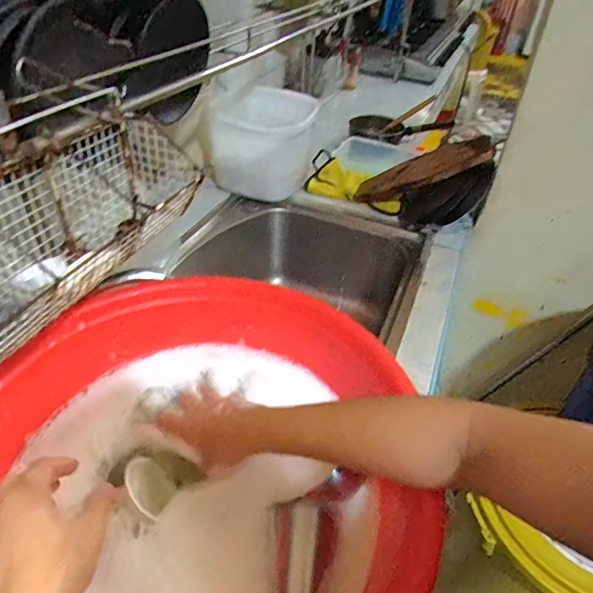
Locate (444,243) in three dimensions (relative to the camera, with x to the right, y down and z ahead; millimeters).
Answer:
(324, -117, 1007)

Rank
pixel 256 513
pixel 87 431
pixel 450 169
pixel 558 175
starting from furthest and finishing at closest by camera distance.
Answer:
pixel 450 169 → pixel 558 175 → pixel 87 431 → pixel 256 513

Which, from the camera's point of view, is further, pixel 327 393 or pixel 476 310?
pixel 476 310

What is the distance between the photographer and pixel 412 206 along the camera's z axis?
1109 millimetres

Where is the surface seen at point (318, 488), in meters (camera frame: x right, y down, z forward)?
(0.021, 0.185, 0.440)

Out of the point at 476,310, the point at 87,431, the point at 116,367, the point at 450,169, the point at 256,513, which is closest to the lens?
the point at 256,513

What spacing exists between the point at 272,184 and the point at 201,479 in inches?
27.94

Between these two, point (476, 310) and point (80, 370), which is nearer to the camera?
point (80, 370)

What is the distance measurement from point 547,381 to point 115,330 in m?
1.068

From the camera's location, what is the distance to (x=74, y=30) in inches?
19.93

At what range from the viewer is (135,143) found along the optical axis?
0.574 m

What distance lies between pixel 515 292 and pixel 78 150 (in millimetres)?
1449

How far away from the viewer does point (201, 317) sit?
23.23 inches

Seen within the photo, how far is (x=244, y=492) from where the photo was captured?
0.471 meters

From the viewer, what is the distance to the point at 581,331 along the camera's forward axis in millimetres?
1055

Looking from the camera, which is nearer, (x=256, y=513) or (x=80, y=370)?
(x=256, y=513)

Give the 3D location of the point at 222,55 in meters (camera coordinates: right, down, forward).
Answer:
(-0.138, -0.452, 0.859)

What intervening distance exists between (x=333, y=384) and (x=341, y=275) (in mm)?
571

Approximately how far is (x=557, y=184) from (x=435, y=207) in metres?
0.269

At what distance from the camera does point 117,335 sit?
551 millimetres

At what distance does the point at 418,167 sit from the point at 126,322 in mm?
746

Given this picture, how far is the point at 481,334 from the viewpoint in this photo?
1.175m

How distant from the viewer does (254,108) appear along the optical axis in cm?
109.3
